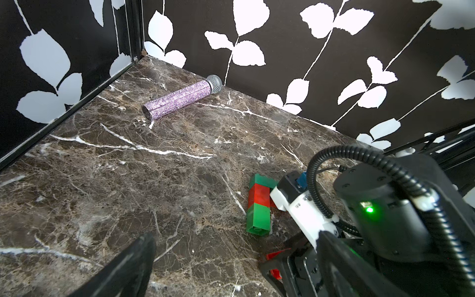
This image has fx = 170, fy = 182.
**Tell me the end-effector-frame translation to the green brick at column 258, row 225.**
right 4.1 cm / down 14.7 cm / forward 12.6 cm

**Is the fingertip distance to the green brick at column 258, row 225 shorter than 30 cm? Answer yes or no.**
yes

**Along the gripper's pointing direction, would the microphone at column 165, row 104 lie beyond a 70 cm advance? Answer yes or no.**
no

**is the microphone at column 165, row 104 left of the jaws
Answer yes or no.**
yes

